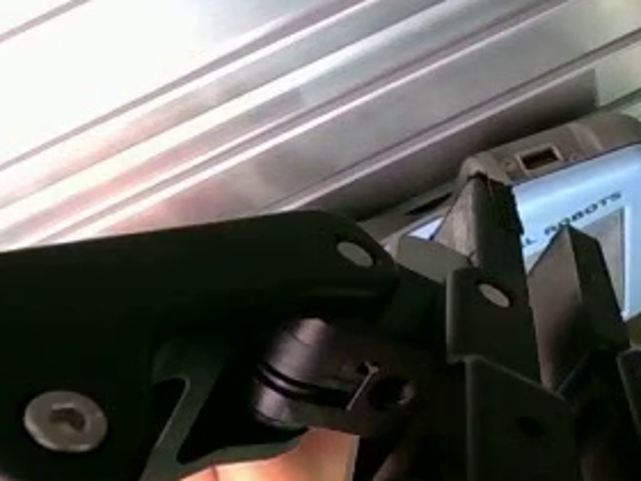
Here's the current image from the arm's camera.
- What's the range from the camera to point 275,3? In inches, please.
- 9.0 inches.
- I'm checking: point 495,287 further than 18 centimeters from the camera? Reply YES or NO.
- NO.
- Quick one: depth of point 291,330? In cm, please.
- 11.3 centimeters.
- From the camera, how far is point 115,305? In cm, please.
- 9.5 centimeters.
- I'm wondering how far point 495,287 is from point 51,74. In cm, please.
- 14.0 centimeters.
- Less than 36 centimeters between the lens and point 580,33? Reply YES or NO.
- YES.
